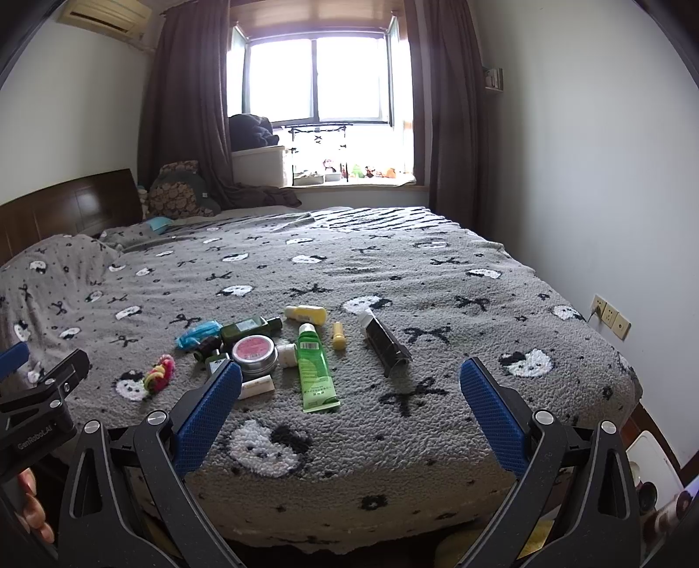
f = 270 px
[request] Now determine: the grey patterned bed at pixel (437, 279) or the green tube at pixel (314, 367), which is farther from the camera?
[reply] grey patterned bed
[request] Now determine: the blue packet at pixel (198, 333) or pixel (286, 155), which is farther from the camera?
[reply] pixel (286, 155)
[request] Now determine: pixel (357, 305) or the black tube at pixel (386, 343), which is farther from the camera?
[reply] pixel (357, 305)
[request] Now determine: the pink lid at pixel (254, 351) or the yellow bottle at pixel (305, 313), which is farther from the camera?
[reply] yellow bottle
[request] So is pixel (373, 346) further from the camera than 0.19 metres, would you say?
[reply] Yes
